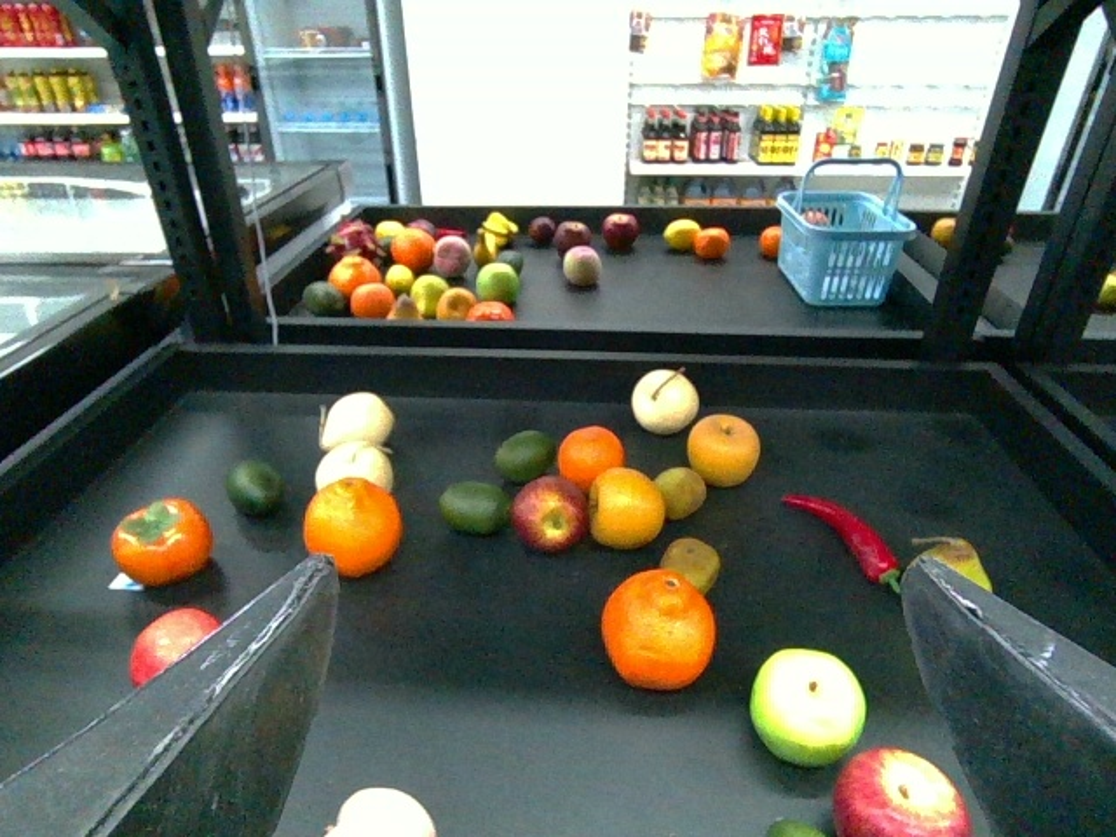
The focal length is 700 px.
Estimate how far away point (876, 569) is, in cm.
69.3
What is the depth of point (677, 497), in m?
0.78
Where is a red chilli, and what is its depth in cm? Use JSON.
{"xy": [844, 532], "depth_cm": 74.7}
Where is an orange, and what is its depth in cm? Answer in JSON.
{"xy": [658, 628], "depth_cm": 55.5}
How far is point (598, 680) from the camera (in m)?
0.60
